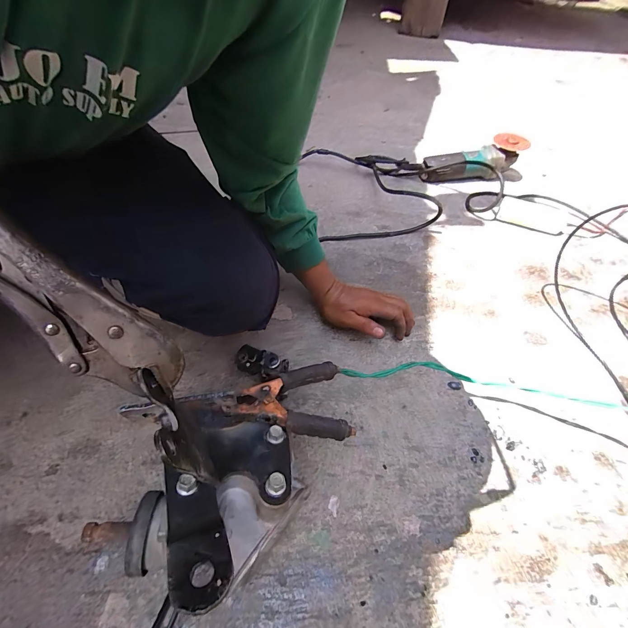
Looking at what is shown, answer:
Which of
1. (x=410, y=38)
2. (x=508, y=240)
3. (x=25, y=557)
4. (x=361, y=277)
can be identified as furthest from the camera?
(x=410, y=38)

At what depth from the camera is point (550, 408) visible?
48.3cm

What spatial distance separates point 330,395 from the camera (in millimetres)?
464

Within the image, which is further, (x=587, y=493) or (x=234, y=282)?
(x=587, y=493)

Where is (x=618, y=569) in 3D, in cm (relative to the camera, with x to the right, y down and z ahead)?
(34.4, 29.0, 36.5)

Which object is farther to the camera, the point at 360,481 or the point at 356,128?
the point at 356,128

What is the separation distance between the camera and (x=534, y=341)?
1.809ft

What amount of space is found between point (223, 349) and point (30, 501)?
275 mm

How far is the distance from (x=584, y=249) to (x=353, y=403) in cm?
68.7

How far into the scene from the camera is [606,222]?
78.6 centimetres

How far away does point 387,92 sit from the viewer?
125.6cm

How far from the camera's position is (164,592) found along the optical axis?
0.327m

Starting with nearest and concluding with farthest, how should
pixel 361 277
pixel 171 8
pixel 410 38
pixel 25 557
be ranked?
pixel 171 8, pixel 25 557, pixel 361 277, pixel 410 38

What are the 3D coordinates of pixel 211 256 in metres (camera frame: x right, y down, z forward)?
(-0.114, -0.064, 0.359)

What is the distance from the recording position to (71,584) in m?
0.324

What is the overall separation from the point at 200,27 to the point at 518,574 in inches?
22.44

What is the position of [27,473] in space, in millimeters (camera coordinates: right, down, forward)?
(-338, 189, 381)

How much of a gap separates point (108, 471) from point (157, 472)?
5.8 centimetres

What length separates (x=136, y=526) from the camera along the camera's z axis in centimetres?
27.6

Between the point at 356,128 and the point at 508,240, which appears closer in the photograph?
the point at 508,240

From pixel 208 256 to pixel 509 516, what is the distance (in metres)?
0.468

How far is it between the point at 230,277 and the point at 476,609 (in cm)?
43.6

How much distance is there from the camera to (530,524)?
0.385 m
